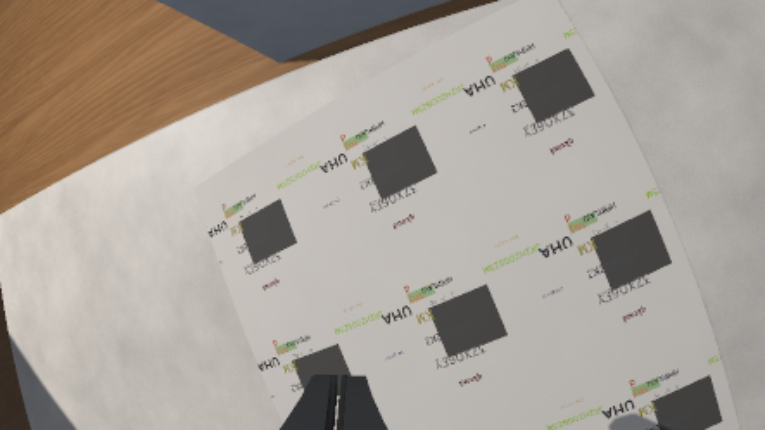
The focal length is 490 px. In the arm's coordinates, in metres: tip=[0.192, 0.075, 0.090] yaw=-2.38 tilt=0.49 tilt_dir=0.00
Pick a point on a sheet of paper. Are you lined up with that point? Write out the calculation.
Sheet of paper: pixel (491, 292)
Where the gripper would land: (412, 330)
Gap right in the image: about 0.036 m
Gap up in the image: about 0.019 m
Image right, in the arm's axes = (cos(yaw), sin(yaw)) = (cos(-2.38), sin(-2.38)) = (-0.724, -0.690)
Image up, in the arm's axes = (-sin(yaw), cos(yaw)) = (0.690, -0.724)
Move = gap right * image right + gap up * image up = 0.036 * (-0.724, -0.690) + 0.019 * (0.690, -0.724) = (-0.013, -0.039) m
Target = tip + move = (0.192, 0.075) + (-0.013, -0.039) = (0.179, 0.036) m
Distance to move = sqrt((-0.013)^2 + (-0.039)^2) = 0.041 m
Lined up (within 0.02 m)? 0.041 >= 0.02, so no
